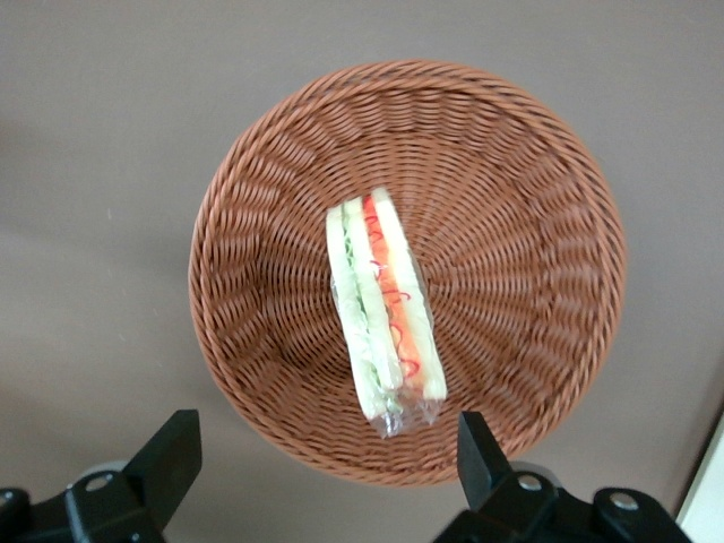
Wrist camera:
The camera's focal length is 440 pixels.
> Which sits in front relative to the camera, the spot at (668, 457) or the sandwich at (385, 311)? Reply in plain English.
I'd say the sandwich at (385, 311).
> Where along the depth axis is the spot at (692, 284), counting from the camera? Reply in plain English.
Maybe 13.8 inches.
> Tell me the distance between the camera and the spot at (641, 238). Reply in plain English.
The depth is 13.5 inches.
> From where this photo was taken, how far away is the spot at (309, 361)? Reply in plain English.
Its depth is about 13.6 inches.
> Which is further off, the spot at (205, 508) or the spot at (509, 78)? Reply in plain English.
The spot at (205, 508) is more distant.
> How far is the sandwich at (385, 311) located from the spot at (309, 361)? Reply in plain English.
Estimated: 4.7 inches.
> How much distance separates the camera from the spot at (360, 187)? Reply in plain English.
Around 12.6 inches.
